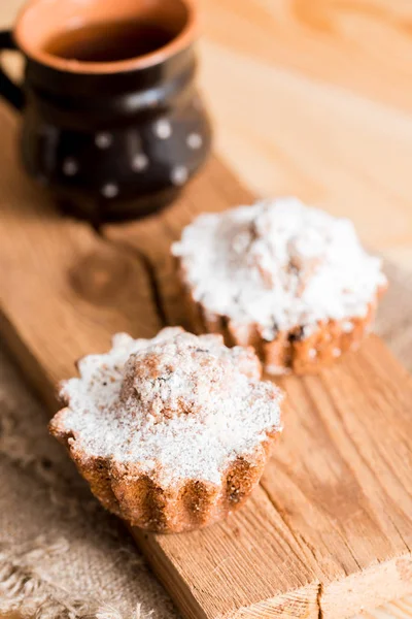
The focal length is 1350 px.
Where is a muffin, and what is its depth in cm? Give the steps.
Position in the image: (170, 427)
Edges: (50, 427), (279, 429)
Apparent span = √((279 - 50)² + (429 - 427)²) = 229 px
Physical span ≈ 7.3 cm
Depth = focal length × physical span / apparent span = 1350 × 7.3 / 229 = 43.0 cm
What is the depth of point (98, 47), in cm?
54.3
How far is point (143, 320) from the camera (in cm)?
51.8
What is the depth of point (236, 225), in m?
0.497
